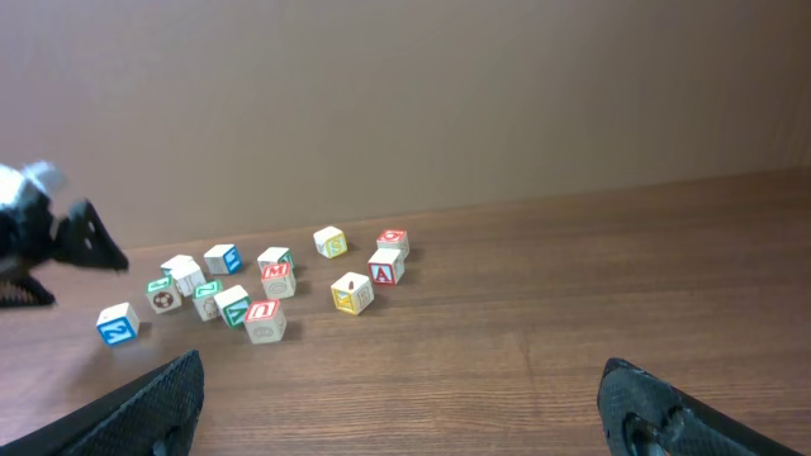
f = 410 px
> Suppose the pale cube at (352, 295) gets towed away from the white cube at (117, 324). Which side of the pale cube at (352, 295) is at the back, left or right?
Left.
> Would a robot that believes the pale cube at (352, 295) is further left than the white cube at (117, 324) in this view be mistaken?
Yes.
